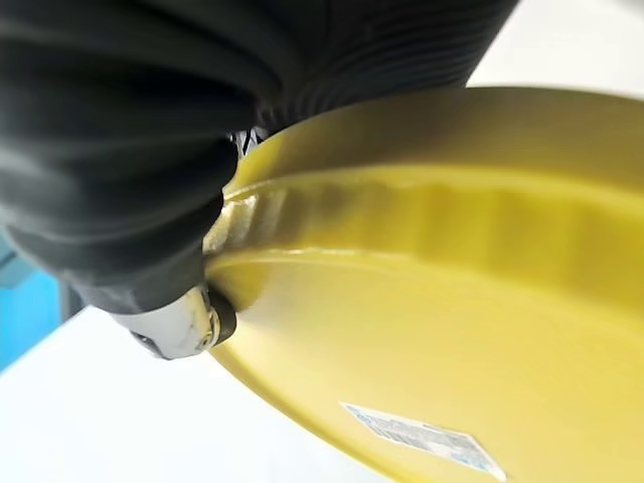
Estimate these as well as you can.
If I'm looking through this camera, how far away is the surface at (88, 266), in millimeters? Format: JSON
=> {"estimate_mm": 58}
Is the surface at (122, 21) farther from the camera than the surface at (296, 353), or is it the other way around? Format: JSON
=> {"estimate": "surface at (296, 353)"}
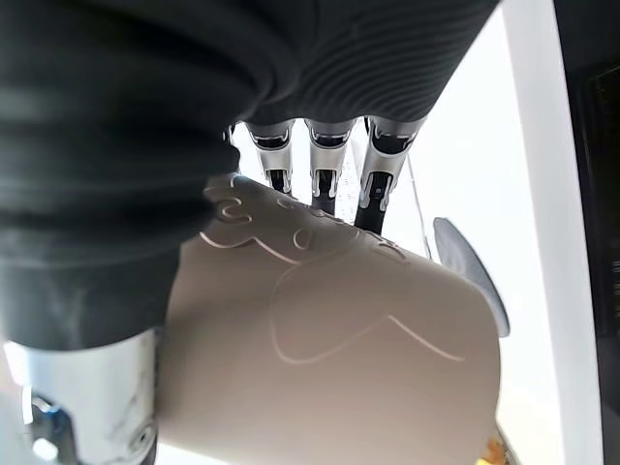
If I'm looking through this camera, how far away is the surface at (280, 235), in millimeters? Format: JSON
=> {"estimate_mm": 100}
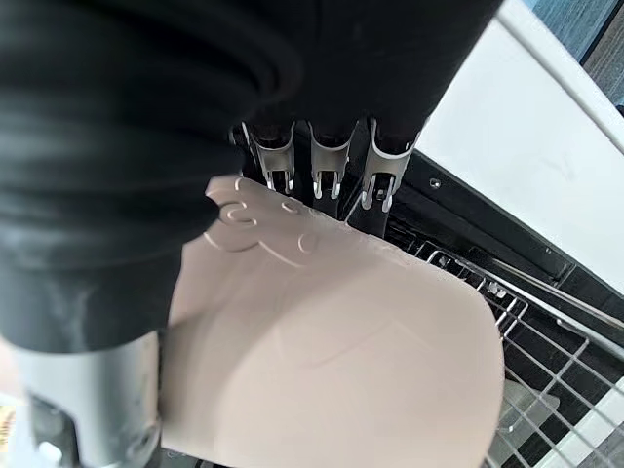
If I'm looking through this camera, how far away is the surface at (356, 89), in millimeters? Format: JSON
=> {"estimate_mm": 71}
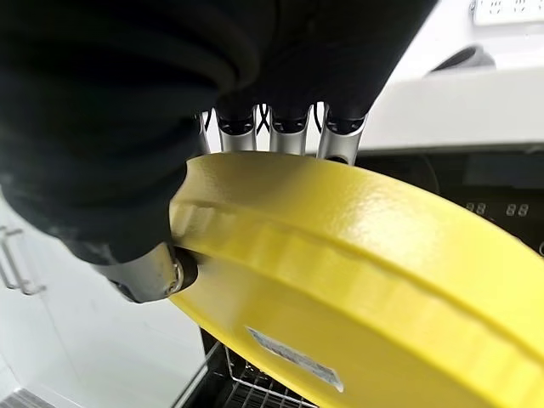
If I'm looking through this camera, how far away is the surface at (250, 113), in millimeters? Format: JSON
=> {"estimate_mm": 115}
